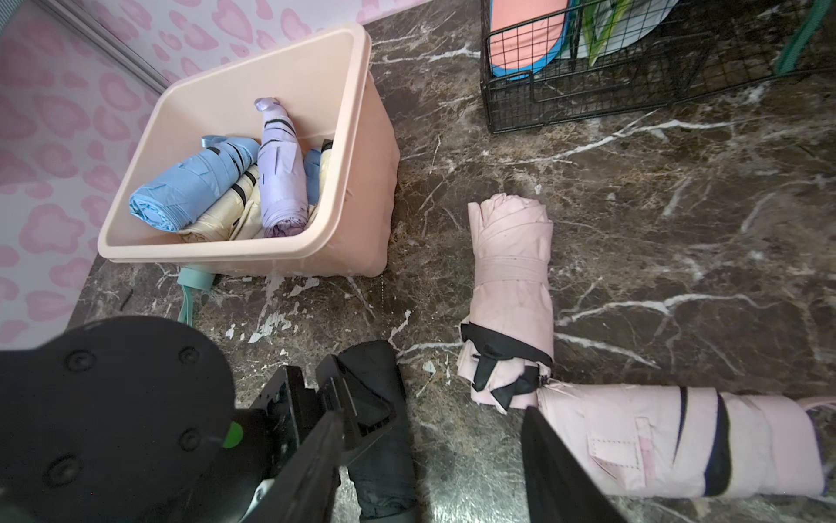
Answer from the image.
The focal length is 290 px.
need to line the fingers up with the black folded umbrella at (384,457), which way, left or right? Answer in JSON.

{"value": "left"}

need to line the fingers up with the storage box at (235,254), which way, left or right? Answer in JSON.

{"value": "left"}

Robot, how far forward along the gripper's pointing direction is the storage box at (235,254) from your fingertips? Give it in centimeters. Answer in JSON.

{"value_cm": 14.4}

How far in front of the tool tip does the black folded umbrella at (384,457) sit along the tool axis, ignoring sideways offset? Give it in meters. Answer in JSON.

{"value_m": 0.092}

